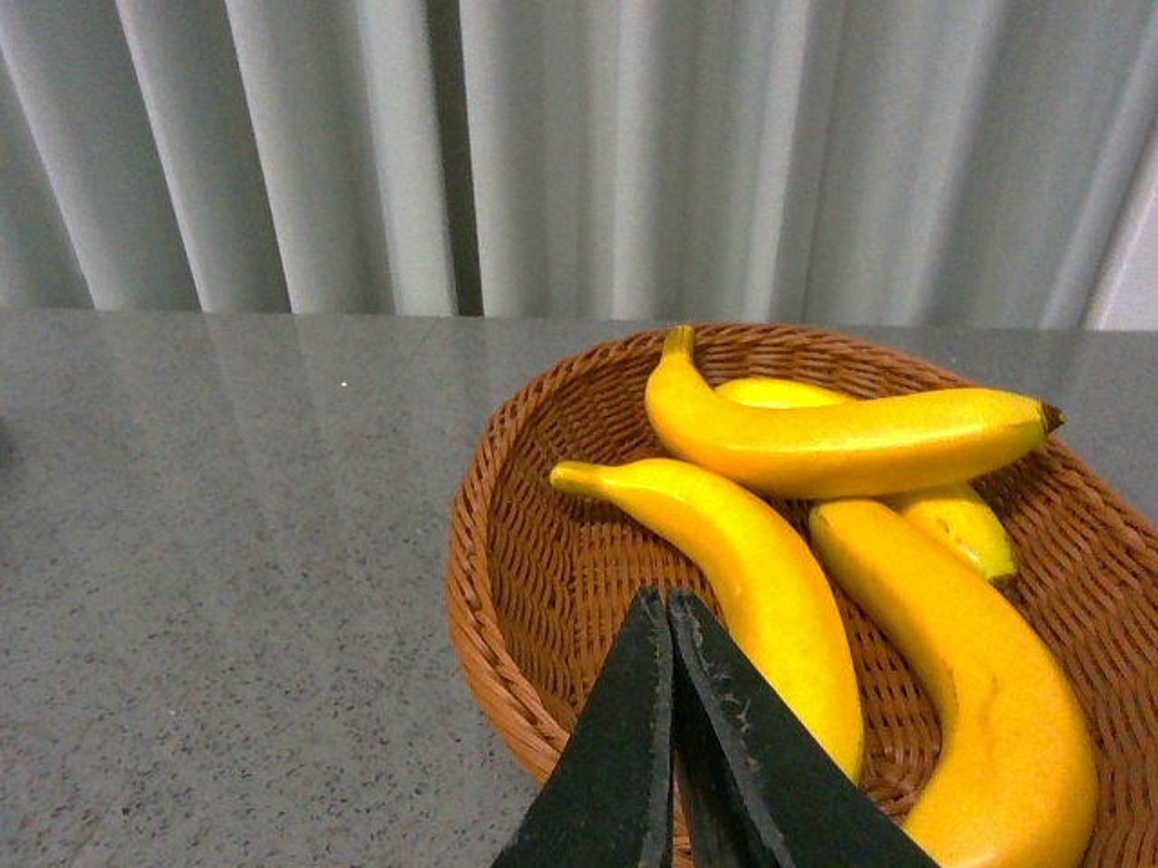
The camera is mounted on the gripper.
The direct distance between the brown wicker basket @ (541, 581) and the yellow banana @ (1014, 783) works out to 17.3 centimetres.
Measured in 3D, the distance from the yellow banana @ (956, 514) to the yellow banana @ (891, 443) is 4.1 centimetres.
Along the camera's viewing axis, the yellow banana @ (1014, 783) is 19.3 centimetres out.
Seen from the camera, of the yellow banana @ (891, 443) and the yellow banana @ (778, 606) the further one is the yellow banana @ (891, 443).
